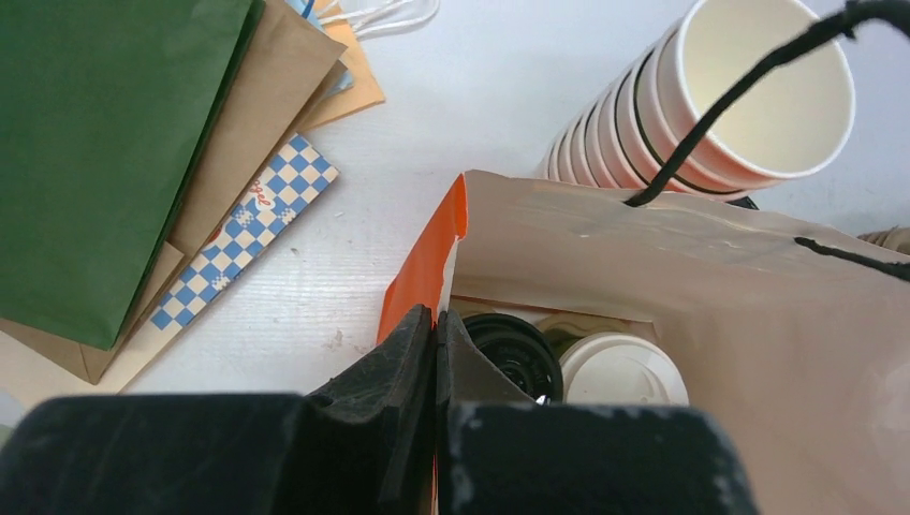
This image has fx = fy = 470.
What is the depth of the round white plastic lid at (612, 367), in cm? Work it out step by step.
Actual size ≈ 7.5 cm
Opposite edges: (561, 367), (677, 369)
Size in the image = √((677 - 561)² + (369 - 367)²) = 116 px
Depth = focal length × actual size / size in the image = 470 × 7.5 / 116 = 30.4 cm
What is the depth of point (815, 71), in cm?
20.0
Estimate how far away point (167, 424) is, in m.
0.03
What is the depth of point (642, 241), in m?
0.20
